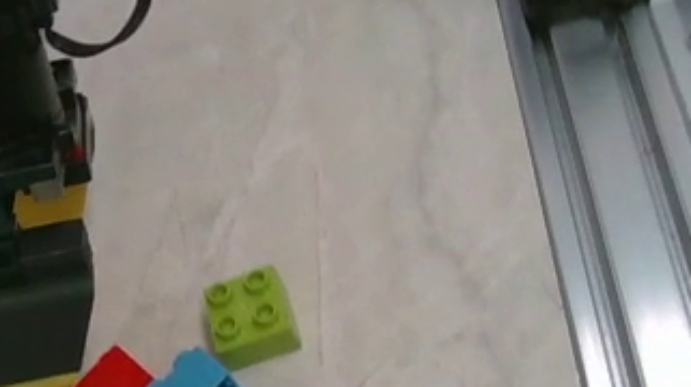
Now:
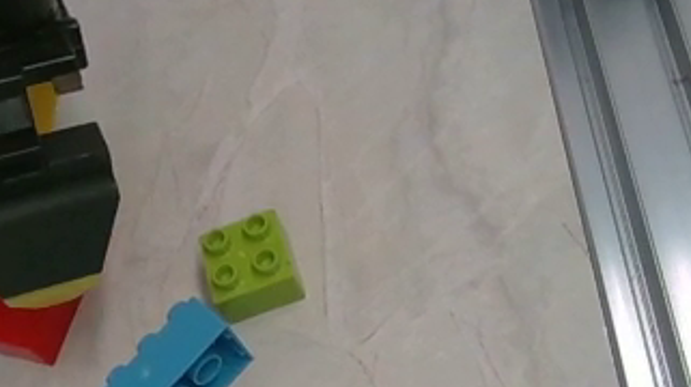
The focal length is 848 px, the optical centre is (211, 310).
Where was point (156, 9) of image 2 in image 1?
[167, 75]
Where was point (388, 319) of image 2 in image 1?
[378, 369]
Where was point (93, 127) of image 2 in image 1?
moved
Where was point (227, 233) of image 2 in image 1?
[229, 286]
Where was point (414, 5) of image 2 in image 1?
[406, 76]
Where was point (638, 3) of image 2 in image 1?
[611, 78]
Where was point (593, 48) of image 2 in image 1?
[570, 119]
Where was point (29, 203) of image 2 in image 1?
moved
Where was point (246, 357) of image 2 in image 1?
out of view
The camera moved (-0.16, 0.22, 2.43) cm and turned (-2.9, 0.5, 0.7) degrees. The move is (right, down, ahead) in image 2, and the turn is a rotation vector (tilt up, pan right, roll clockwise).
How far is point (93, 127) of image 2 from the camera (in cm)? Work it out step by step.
Match in image 1: it moved, so can't triangulate
Depth ~ 27.7 cm
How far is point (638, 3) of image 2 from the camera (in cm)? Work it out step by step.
Match in image 1: (611, 78)
Lens distortion: small
Without the rotation = (611, 78) rotated by (2.9, -0.5, -0.7) degrees = (605, 27)
Shift in x = 605 - 638 = -33 px
Pixels from centre = 605 - 211 = 394 px
Depth = (focal length * move right - pixels from centre * move ahead) / shift = (848 * (-0.16) - 394 * 2.43) / (-33) = (-135.68 - 957.42) / (-33) = -1093.1 / (-33) = 33.1 cm
